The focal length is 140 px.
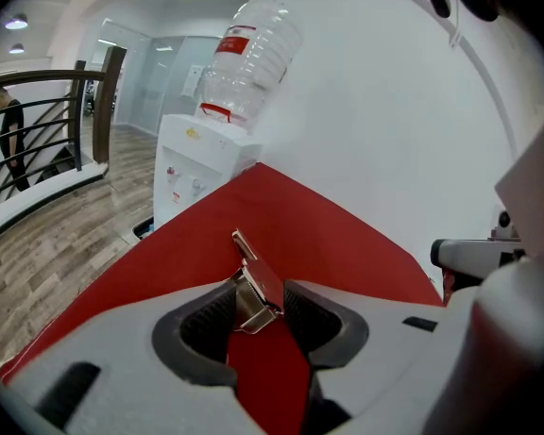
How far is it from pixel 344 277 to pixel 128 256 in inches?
12.98

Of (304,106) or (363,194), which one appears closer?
(304,106)

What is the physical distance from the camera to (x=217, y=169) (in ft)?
1.215

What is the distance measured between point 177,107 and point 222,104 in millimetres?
3394

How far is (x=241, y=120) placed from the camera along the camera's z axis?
439 mm

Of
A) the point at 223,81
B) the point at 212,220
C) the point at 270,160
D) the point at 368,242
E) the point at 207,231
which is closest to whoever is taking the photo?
the point at 207,231

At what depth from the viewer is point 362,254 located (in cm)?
36.6

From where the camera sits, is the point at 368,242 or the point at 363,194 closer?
the point at 368,242

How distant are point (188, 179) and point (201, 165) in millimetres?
75

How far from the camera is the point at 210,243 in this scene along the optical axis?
0.173 metres

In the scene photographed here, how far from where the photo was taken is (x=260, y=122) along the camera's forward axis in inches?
21.14

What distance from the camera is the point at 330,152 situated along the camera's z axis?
0.561m

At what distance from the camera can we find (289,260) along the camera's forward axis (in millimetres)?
218

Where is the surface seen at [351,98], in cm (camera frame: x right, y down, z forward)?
(33.9, -48.1, 44.0)

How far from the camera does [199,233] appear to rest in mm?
175

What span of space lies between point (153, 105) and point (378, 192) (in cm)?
451.4

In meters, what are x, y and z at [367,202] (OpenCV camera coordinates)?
(0.473, -0.070, 0.636)
